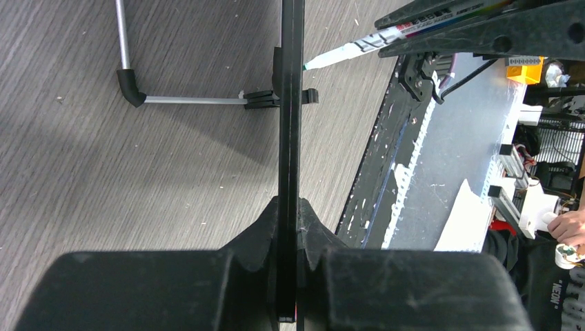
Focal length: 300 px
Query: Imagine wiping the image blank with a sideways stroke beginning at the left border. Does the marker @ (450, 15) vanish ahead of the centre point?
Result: No
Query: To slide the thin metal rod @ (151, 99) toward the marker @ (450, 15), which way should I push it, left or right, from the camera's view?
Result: Right
